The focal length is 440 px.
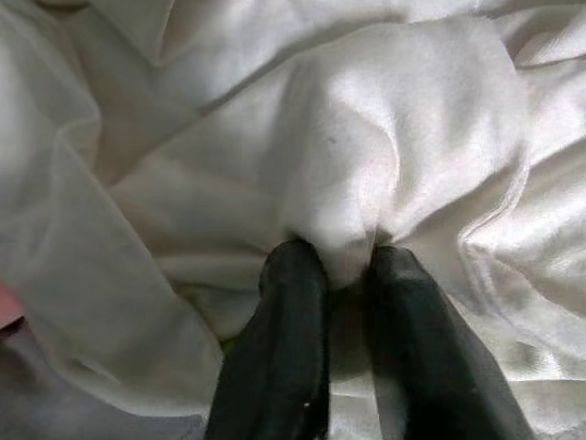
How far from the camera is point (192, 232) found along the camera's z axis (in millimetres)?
107

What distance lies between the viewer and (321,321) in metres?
0.069

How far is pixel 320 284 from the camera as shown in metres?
0.075

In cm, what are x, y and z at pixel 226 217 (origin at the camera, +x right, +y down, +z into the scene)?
(-1.5, 0.0, 10.1)

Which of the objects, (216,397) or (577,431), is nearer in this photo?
(216,397)

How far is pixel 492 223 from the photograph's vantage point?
3.44 inches

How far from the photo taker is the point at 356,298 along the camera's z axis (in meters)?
0.093

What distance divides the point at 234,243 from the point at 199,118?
30 millimetres

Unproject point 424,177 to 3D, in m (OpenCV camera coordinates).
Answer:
(0.026, -0.008, 0.083)

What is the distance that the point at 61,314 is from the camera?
4.19 inches

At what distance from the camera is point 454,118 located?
8.6cm

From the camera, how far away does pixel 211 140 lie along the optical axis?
0.099 m

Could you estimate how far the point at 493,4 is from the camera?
0.092m

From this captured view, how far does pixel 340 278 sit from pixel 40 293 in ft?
0.240

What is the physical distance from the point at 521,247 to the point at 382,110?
4.3 centimetres

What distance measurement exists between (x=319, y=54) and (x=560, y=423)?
0.320 feet

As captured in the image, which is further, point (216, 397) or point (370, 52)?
point (370, 52)

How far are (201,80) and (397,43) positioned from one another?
45 millimetres

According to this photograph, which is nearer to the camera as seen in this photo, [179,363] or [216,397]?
[216,397]

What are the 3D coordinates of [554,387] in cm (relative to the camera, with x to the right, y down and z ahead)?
(5.9, 3.8, 9.5)

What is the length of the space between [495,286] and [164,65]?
0.310 feet
